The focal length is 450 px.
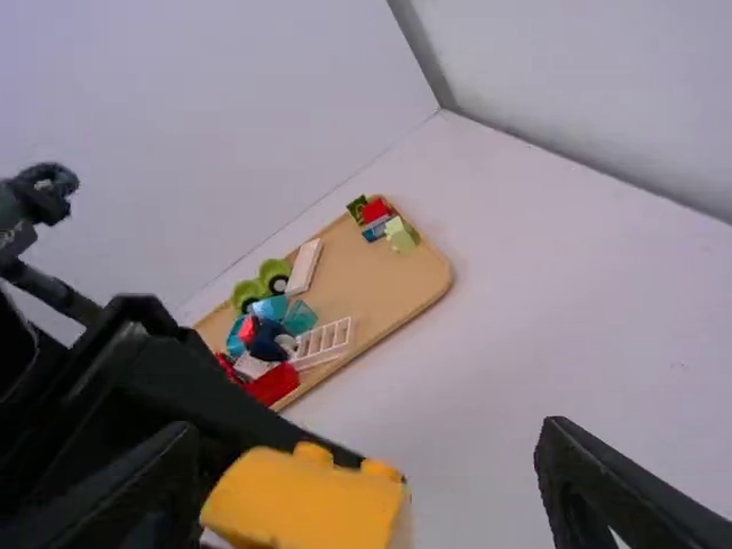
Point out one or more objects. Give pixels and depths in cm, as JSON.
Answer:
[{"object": "yellow block", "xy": [303, 503], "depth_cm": 7.6}]

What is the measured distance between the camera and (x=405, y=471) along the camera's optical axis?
34.1 centimetres

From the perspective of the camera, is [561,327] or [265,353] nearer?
[561,327]

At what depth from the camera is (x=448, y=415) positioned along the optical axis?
0.354 meters

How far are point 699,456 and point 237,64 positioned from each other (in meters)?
0.681

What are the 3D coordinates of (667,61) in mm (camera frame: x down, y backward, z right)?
(-163, -331, 224)

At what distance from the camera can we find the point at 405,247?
0.525 m

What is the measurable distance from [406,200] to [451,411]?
34.1 centimetres

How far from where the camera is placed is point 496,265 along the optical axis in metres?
0.440

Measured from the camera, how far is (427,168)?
65.1cm

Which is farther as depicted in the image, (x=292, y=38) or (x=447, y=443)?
(x=292, y=38)

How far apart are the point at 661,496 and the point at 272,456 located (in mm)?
63

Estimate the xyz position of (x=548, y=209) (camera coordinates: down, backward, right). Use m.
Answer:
(-0.071, -0.456, 0.185)

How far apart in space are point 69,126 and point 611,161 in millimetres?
695

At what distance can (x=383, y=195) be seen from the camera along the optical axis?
0.666 meters

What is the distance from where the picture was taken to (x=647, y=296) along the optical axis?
33.3 centimetres

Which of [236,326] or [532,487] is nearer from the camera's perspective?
[532,487]

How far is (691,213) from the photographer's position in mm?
363
